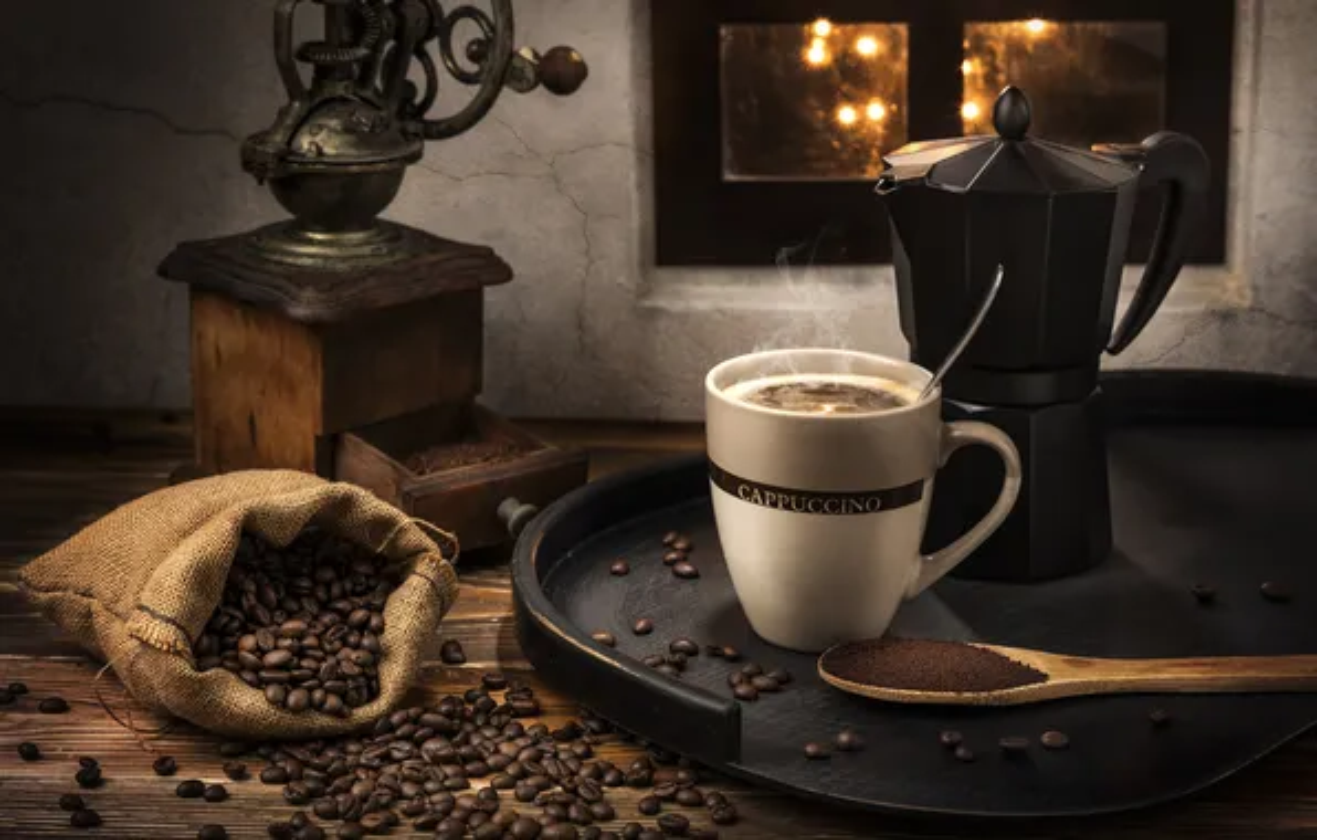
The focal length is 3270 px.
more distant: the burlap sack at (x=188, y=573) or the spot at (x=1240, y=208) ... The spot at (x=1240, y=208)
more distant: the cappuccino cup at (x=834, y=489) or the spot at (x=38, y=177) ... The spot at (x=38, y=177)
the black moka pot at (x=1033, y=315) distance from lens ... 1.29 m
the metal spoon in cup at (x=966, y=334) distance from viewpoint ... 1.27 m
